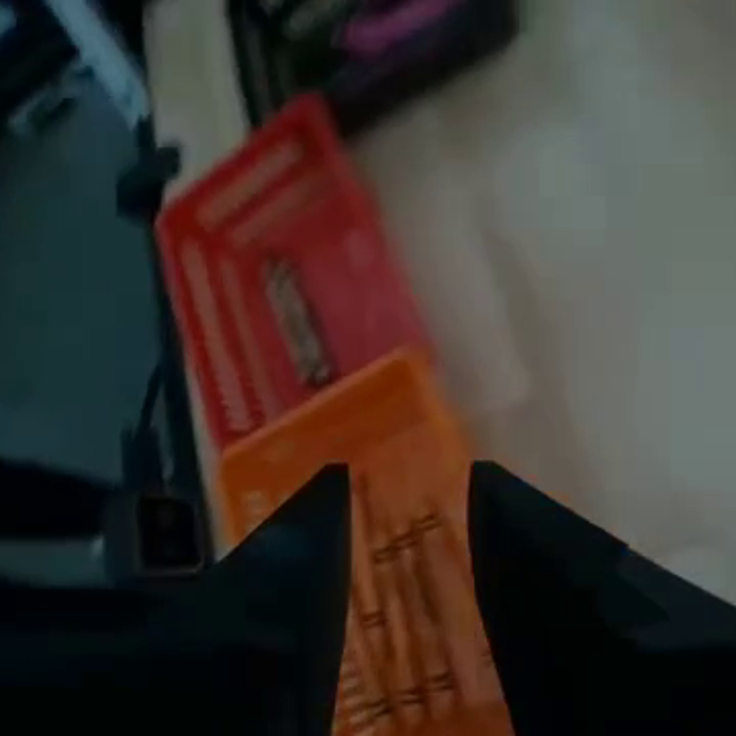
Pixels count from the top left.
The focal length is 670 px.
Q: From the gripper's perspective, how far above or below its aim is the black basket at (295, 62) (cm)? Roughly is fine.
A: Up: 9 cm.
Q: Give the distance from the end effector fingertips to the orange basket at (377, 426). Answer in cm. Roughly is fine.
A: About 20 cm.
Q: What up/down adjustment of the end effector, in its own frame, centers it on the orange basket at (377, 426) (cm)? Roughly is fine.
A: Down: 8 cm.
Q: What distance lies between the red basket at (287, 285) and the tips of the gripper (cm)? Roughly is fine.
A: About 28 cm.
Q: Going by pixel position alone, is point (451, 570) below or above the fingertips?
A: Below.
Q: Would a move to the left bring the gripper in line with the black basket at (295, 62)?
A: Yes.
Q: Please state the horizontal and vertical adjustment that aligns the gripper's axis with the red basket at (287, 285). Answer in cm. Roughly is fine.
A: Left: 4 cm, down: 3 cm.
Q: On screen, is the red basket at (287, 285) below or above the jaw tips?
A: Above.
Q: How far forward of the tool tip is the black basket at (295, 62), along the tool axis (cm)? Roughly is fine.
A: About 36 cm.
